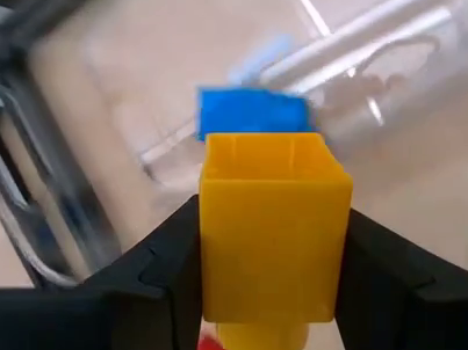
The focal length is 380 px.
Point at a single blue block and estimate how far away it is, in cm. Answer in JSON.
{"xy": [251, 112], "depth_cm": 19.9}
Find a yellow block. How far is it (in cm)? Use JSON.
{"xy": [275, 225], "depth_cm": 8.0}
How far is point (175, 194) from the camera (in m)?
0.26
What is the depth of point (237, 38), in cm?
23.1
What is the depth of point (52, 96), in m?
0.28
